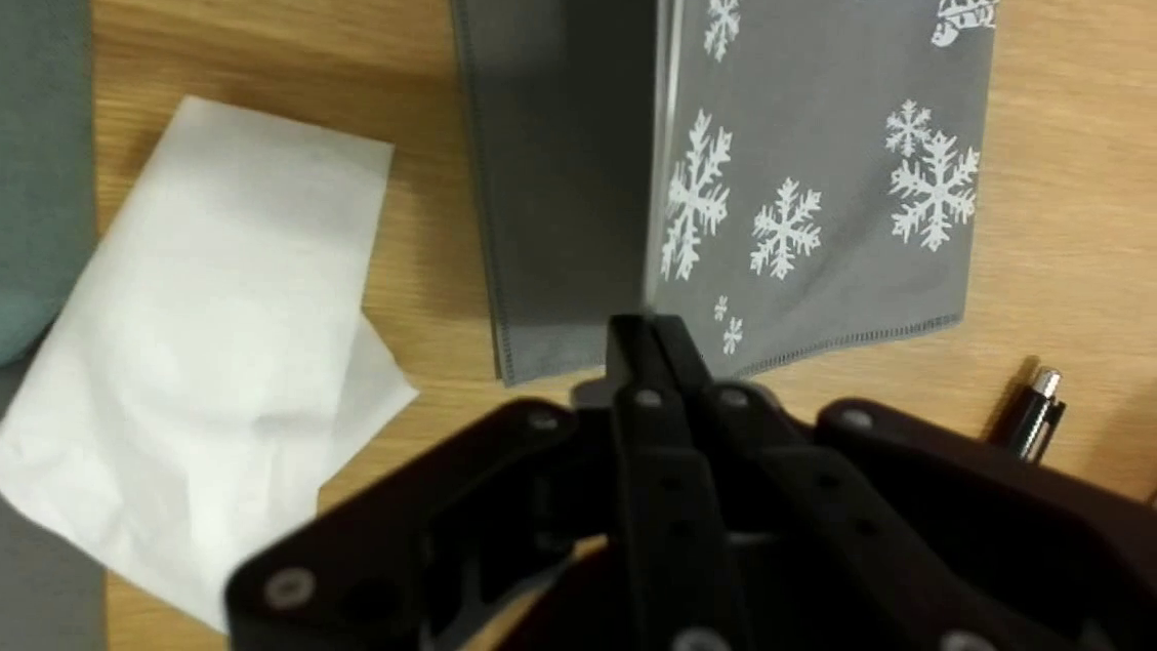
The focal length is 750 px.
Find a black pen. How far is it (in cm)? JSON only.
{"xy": [1036, 408], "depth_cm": 30.6}
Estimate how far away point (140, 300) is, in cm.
23.1
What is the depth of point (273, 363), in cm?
24.7
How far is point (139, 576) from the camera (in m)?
0.27
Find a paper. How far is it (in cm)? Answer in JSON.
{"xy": [216, 382], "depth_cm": 24.6}
